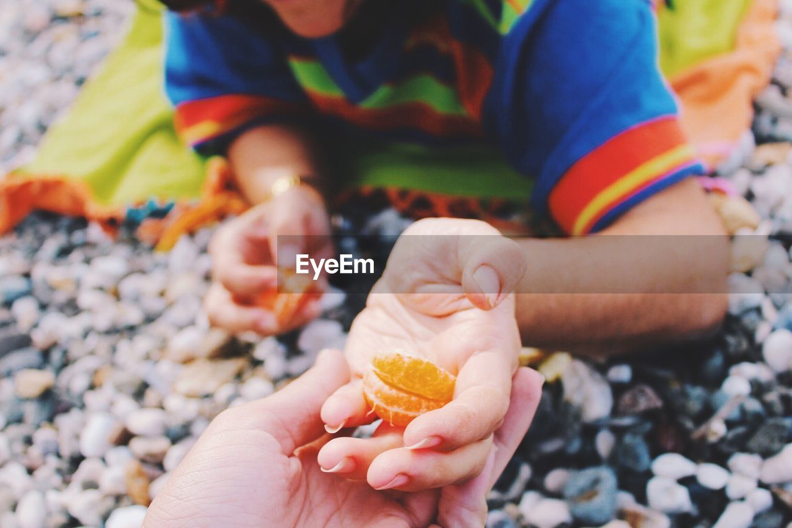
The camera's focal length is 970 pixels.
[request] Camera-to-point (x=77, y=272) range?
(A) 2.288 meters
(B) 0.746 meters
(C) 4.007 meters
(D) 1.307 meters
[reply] (B)
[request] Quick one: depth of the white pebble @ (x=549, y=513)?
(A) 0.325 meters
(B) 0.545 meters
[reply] (B)
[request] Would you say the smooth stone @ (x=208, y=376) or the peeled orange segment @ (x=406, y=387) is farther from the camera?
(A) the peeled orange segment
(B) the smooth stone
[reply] (B)
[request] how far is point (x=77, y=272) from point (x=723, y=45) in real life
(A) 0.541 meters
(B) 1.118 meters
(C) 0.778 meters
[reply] (A)
